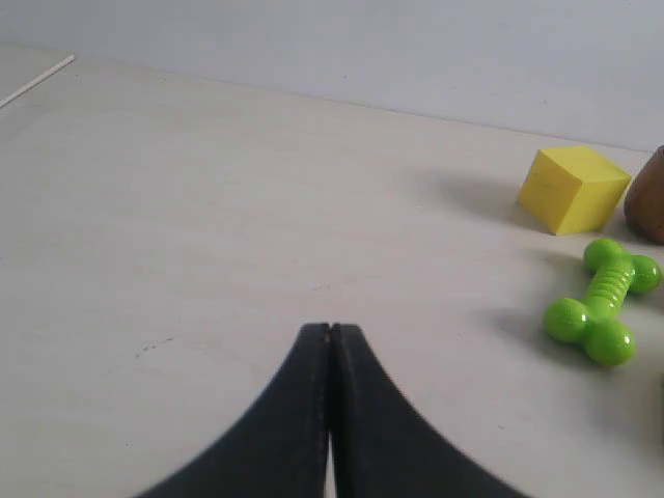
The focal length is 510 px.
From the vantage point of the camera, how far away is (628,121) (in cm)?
64.9

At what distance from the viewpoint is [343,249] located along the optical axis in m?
0.42

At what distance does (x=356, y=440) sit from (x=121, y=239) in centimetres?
36.9

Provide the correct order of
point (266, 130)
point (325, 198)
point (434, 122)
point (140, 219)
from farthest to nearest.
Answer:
point (434, 122), point (266, 130), point (325, 198), point (140, 219)

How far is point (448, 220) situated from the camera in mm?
469

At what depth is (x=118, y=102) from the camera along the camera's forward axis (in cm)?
59.1

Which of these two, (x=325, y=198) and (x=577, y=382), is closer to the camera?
(x=577, y=382)

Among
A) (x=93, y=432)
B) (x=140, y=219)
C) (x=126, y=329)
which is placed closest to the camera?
(x=93, y=432)

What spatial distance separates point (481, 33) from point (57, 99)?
49.2 cm

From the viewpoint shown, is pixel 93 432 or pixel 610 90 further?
pixel 610 90

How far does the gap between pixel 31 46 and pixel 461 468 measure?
2.613 ft

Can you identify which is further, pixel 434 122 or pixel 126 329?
pixel 434 122

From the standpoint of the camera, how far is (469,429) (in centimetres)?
29.5

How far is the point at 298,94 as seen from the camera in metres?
0.67

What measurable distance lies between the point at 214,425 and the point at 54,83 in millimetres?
504

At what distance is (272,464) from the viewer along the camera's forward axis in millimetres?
65

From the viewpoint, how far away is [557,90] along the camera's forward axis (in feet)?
2.08

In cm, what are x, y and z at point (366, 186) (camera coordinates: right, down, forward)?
(3.6, -3.9, 50.5)

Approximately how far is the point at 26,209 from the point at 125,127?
6.25 inches

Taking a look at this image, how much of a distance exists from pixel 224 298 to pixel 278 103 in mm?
351

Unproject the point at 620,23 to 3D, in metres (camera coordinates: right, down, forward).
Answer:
(0.329, -0.229, 0.583)

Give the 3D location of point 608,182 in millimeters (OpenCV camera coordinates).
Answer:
(240, -38, 445)

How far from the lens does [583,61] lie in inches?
24.12
